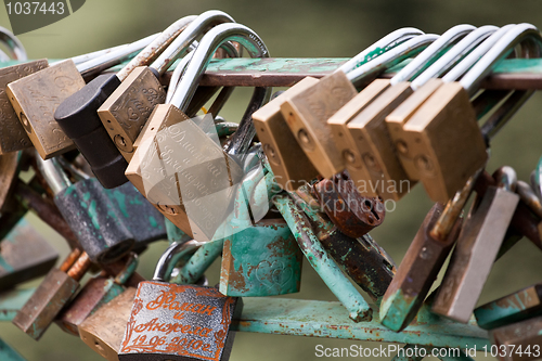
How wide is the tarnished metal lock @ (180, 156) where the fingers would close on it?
45 mm

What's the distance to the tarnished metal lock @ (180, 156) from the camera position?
367 mm

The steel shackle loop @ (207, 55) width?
39 mm

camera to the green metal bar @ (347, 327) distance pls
417 mm

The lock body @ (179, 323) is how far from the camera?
431 mm

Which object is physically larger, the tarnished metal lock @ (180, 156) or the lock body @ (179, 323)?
the tarnished metal lock

